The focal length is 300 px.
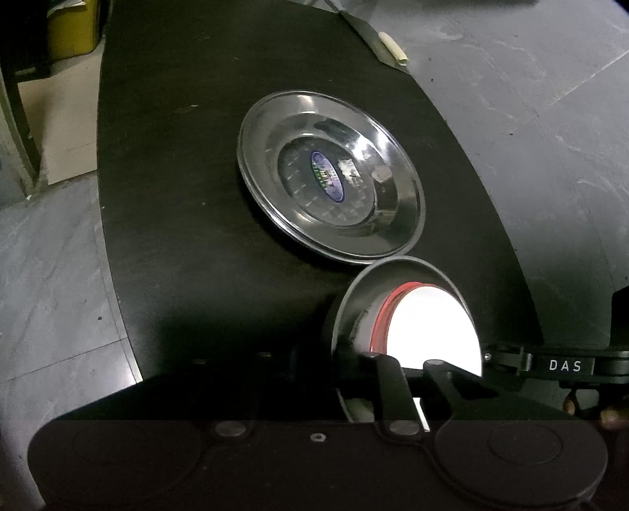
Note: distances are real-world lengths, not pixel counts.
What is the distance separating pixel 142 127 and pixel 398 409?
0.793 ft

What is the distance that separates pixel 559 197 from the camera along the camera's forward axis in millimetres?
311

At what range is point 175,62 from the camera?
22.4 centimetres

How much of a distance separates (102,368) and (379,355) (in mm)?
898

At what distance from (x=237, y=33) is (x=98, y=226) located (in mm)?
823

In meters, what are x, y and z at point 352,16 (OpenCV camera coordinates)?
(0.075, -0.488, 0.452)

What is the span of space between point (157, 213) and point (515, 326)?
1.375 feet

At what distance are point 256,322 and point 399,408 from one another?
0.423 ft

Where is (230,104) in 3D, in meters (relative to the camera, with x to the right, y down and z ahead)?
(-0.075, -0.137, 0.234)

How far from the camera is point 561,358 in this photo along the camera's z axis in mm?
115

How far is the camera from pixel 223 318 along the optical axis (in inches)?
6.77

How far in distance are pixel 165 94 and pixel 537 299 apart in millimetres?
553

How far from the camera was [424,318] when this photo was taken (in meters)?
0.15

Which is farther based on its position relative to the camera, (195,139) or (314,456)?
(195,139)

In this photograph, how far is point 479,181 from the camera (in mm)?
408

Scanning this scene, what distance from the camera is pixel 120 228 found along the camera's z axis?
6.24 inches

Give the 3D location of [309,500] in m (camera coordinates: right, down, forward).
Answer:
(-0.001, 0.039, 0.036)

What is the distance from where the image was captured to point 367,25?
462mm

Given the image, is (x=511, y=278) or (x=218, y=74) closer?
(x=218, y=74)

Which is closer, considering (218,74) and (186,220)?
(186,220)

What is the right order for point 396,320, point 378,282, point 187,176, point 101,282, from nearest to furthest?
point 396,320 < point 378,282 < point 187,176 < point 101,282

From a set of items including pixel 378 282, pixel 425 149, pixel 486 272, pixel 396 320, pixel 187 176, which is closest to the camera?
pixel 396 320

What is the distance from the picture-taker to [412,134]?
1.157ft
